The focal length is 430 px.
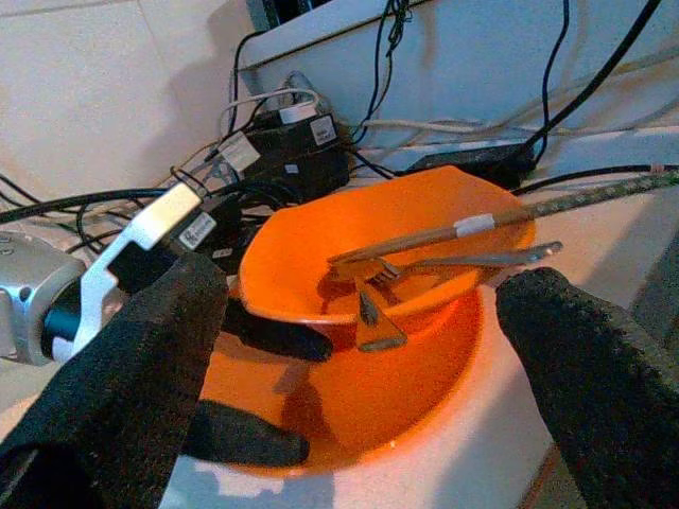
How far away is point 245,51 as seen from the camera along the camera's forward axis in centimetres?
71.0

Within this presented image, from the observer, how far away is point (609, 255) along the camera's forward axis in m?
0.300

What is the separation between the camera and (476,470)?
0.615 ft

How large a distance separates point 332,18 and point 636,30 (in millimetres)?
365

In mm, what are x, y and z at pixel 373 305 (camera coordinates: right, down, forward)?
(16, 27, 201)

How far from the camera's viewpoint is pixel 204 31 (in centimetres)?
70.0

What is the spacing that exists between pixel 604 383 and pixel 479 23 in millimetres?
443

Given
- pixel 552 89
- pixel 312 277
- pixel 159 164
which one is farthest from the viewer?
pixel 159 164

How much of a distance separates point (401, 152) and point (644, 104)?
0.276 m

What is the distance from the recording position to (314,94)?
635mm

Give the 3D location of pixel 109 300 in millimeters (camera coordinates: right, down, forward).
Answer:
(-104, 23, 191)

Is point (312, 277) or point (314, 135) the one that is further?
point (314, 135)

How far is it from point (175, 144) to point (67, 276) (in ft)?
1.721

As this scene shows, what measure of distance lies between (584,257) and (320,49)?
468 mm

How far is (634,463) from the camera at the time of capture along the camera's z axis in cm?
6.2

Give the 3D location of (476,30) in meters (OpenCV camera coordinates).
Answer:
(0.138, -0.222, 0.428)

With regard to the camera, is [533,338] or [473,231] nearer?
[533,338]

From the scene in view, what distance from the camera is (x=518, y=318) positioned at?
0.095m

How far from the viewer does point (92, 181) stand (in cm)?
61.7

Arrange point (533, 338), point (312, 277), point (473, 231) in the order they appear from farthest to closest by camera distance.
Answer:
point (312, 277) > point (473, 231) > point (533, 338)

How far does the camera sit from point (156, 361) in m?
0.067

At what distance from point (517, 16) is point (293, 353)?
0.369 m

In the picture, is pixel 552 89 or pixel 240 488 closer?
pixel 240 488
